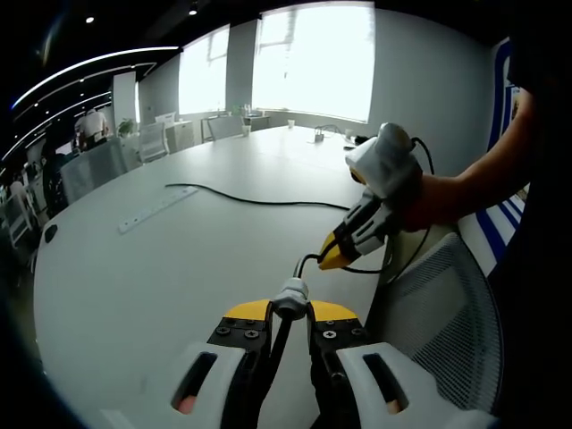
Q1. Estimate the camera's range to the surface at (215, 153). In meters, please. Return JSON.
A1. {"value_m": 0.954}

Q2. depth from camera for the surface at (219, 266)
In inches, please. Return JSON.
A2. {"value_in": 13.0}

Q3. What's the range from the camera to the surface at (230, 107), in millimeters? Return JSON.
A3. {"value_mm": 3022}

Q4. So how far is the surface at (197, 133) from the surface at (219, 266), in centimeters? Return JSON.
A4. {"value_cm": 386.7}

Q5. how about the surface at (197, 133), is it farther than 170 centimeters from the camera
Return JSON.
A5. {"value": true}

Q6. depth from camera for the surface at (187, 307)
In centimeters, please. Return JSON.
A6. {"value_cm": 25.1}

